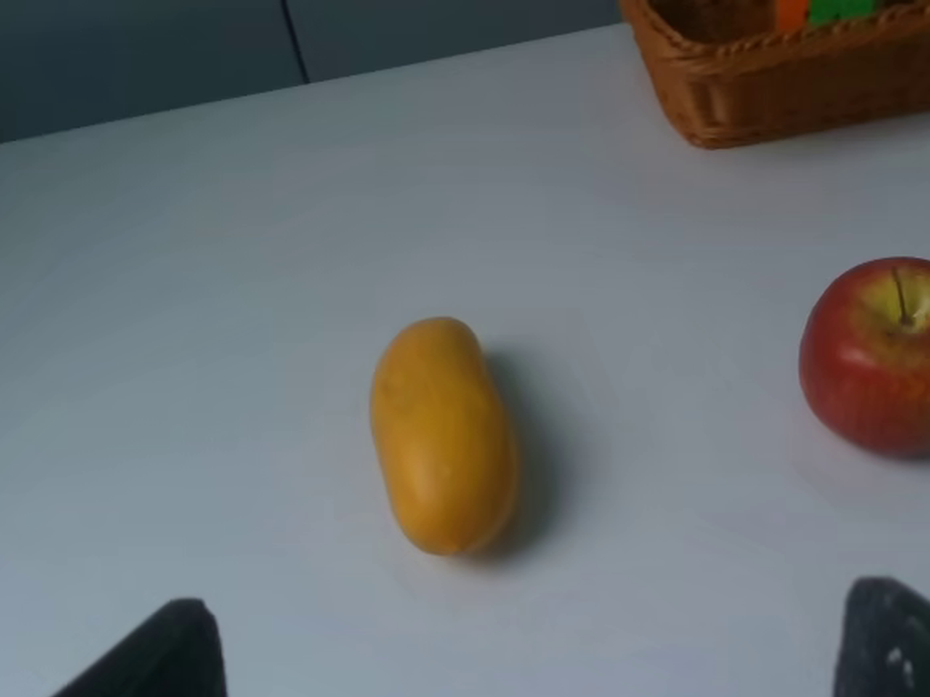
Q: gripper aperture needed for the mango at (441, 433) in centimetres?
A: 5.8 cm
Q: What's the end-to-end length of the mango at (441, 433) in centimetres?
A: 11.1 cm
